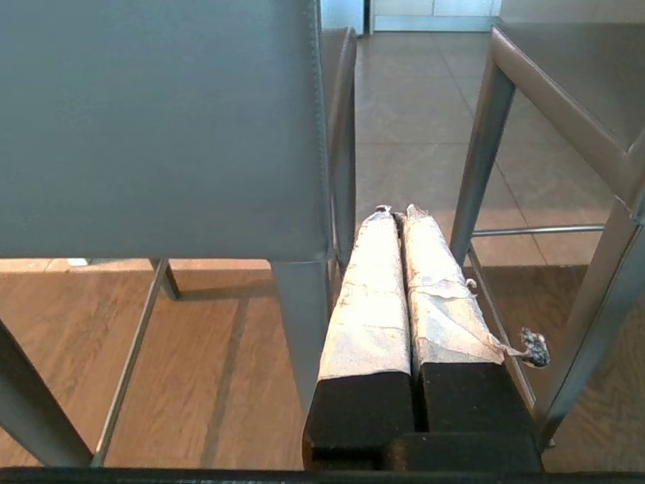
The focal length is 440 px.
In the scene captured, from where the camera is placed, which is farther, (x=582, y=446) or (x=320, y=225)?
(x=582, y=446)

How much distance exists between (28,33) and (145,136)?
65mm

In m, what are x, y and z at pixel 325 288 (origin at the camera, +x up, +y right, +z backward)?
(-0.035, 0.003, -0.333)

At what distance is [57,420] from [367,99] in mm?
1474

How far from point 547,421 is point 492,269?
51.1 centimetres

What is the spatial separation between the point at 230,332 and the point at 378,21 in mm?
1914

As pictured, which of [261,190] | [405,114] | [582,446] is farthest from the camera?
[405,114]

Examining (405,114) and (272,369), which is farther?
(405,114)

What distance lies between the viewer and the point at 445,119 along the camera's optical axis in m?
1.543

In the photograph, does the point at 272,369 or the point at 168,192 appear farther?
the point at 272,369

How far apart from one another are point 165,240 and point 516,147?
1.355m

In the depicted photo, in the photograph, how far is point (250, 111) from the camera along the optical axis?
0.232 metres

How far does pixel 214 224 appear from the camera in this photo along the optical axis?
0.289m

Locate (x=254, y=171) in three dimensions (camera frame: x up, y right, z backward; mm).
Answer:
(41, -38, -257)

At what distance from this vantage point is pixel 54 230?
30.2cm

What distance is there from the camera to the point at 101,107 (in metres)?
0.236

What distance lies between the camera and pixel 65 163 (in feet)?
0.862

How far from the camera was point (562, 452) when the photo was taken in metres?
0.692

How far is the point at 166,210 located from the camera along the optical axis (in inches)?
11.10

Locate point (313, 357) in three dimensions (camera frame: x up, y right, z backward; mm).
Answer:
(-104, -7, -392)

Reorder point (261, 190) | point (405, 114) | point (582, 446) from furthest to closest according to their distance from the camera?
point (405, 114) → point (582, 446) → point (261, 190)

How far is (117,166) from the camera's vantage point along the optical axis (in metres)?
0.261

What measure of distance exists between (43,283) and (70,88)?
96.6 cm
